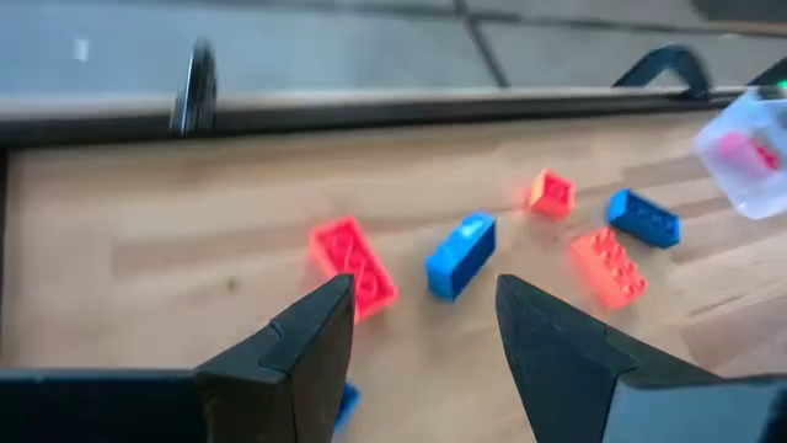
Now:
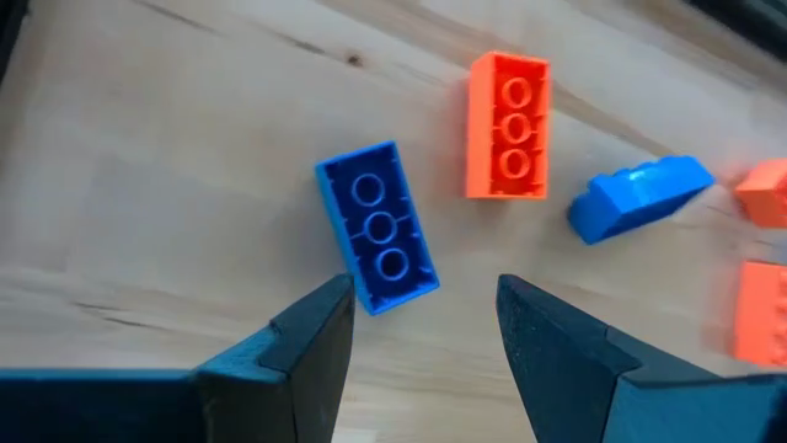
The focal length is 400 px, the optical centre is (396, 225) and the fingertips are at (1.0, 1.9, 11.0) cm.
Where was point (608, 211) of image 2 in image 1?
[442, 277]
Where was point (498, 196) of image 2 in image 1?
[367, 311]
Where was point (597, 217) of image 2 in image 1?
[441, 283]
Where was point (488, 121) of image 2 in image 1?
[334, 269]
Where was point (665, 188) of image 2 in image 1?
[469, 240]
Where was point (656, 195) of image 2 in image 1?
[465, 248]
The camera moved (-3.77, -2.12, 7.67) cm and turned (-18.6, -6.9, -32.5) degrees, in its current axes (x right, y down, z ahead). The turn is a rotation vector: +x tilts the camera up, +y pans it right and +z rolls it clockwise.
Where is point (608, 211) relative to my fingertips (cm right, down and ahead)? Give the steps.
Same point in image 1: (442, 277)
Lens distortion: small
Corrected for the turn = (442, 277) rotated by (18.6, 6.9, 32.5) degrees = (490, 183)
Disparity in x = 490 - 608 = -118 px
Pixels from centre = 490 - 396 = 94 px
Depth = (focal length * move right - pixels from centre * move ahead) / disparity = (400 * (-3.77) - 94 * 7.67) / (-118) = (-1508 - 720.98) / (-118) = -2228.98 / (-118) = 18.9 cm
Right of the camera = (x - centre x) * depth / focal length = (608 - 396) * 18.9 / 400 = 10.0 cm
Down from the camera = (y - centre y) * depth / focal length = (211 - 225) * 18.9 / 400 = -0.7 cm
Offset = (right, down, depth) - fingertips = (10.0, -0.7, 18.9) - (1.0, 1.9, 11.0) = (9.0, -2.6, 7.9) cm
Is that point where the fingertips would close? no
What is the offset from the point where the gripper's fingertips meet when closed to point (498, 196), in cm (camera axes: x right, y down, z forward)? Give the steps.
Same point in image 1: (367, 311)
Lens distortion: small
Corrected for the turn = (367, 311) rotated by (18.6, 6.9, 32.5) degrees = (408, 171)
Disparity in x = 408 - 498 = -90 px
Pixels from centre = 408 - 396 = 12 px
Depth = (focal length * move right - pixels from centre * move ahead) / disparity = (400 * (-3.77) - 12 * 7.67) / (-90) = (-1508 - 92.04) / (-90) = -1600.04 / (-90) = 17.8 cm
Right of the camera = (x - centre x) * depth / focal length = (498 - 396) * 17.8 / 400 = 4.5 cm
Down from the camera = (y - centre y) * depth / focal length = (196 - 225) * 17.8 / 400 = -1.3 cm
Offset = (right, down, depth) - fingertips = (4.5, -1.3, 17.8) - (1.0, 1.9, 11.0) = (3.5, -3.2, 6.8) cm
Is that point where the fingertips would close? no
